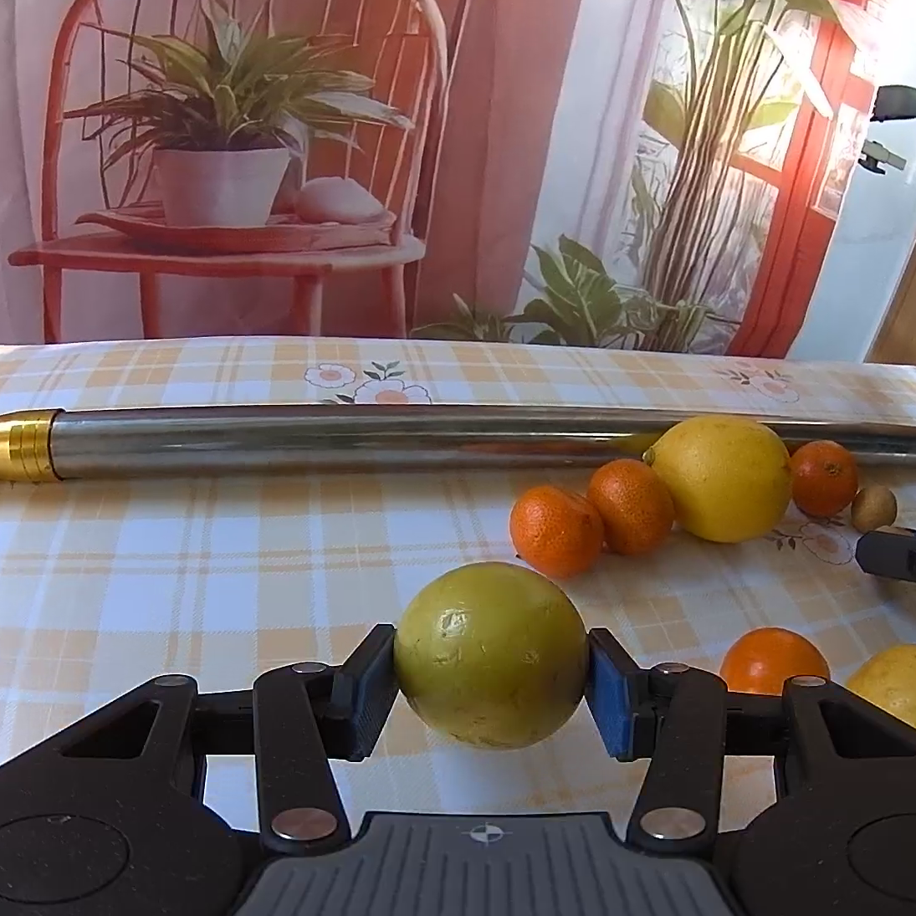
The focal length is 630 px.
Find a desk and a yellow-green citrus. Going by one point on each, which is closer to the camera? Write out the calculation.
Desk: at (82, 596), depth: about 18.5 cm
Yellow-green citrus: at (489, 654), depth: about 12.4 cm
Compare the depths: 12.4 < 18.5
Closer to the camera: yellow-green citrus
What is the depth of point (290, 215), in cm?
56.8
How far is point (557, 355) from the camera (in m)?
0.392
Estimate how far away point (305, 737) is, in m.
0.079
